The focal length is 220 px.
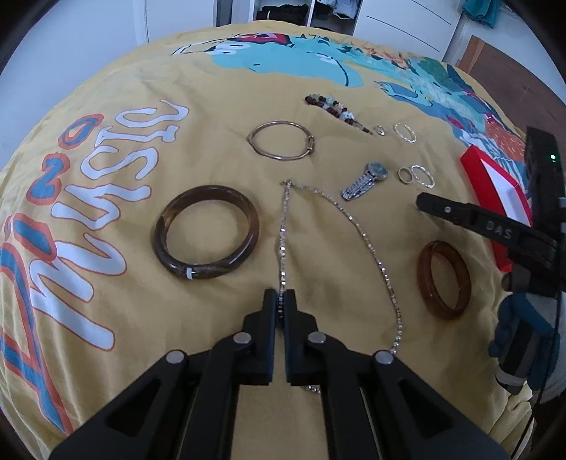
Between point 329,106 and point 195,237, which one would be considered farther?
point 329,106

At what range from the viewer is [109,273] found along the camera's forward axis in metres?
0.111

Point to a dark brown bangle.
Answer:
(207, 231)

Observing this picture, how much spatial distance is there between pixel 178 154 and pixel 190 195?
57 millimetres

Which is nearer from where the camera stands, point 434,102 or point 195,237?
point 195,237

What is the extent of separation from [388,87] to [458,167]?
23.6 cm

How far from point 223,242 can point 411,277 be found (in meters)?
0.144

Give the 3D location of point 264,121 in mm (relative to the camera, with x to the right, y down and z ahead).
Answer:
(-18, -128, 214)

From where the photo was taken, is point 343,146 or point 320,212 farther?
point 343,146

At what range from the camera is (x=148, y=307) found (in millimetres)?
109

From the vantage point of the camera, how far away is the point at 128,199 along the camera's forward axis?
0.143 m

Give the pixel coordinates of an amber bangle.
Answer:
[444, 280]

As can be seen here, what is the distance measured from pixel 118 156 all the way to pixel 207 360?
212 mm

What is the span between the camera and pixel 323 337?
78 mm

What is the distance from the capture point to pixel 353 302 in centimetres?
13.2

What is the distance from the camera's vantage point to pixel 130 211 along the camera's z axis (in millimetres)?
138

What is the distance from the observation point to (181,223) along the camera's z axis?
14.2cm

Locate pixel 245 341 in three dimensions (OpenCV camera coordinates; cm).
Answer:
(-1.3, 3.8, 7.4)

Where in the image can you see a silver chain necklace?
(283,230)

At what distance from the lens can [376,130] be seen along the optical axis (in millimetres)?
245
